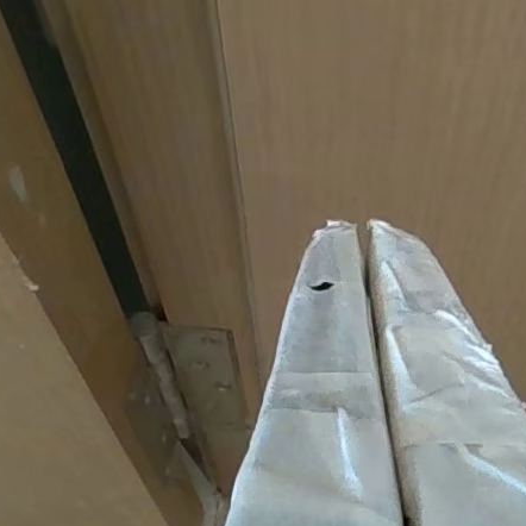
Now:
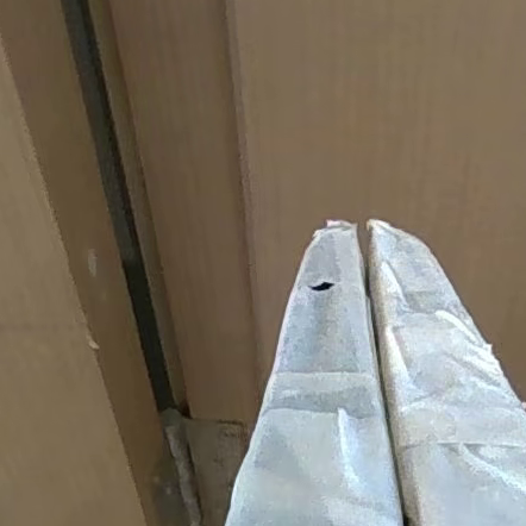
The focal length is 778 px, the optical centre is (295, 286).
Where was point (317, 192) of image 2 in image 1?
[320, 88]
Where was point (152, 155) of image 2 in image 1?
[95, 31]
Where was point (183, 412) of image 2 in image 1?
[159, 316]
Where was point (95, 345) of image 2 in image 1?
[36, 285]
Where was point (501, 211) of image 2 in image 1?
out of view
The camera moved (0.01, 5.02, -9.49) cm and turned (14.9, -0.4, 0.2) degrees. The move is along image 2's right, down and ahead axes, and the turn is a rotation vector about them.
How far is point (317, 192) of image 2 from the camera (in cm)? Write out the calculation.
In image 1: (320, 88)
Lens distortion: small
With the camera's turn undone = (320, 88) rotated by (-14.9, 0.4, -0.2) degrees = (324, 294)
Shift in y = 294 - 192 = 102 px
Pixels from centre = 294 - 286 = 8 px
Depth = (focal length × move down - pixels from centre × move ahead) / shift = (778 × 5.02 - 8 × (-9.49)) / 102 = (3905.56 - (-75.92)) / 102 = 3981.48 / 102 = 39.0 cm
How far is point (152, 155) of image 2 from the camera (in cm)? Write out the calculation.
In image 1: (95, 31)
Lens distortion: small
With the camera's turn undone = (95, 31) rotated by (-14.9, 0.4, -0.2) degrees = (110, 243)
Shift in y = 243 - 155 = 88 px
Pixels from centre = 243 - 286 = -43 px
Depth = (focal length × move down - pixels from centre × move ahead) / shift = (778 × 5.02 - (-43) × (-9.49)) / 88 = (3905.56 - 408.07) / 88 = 3497.49 / 88 = 39.7 cm
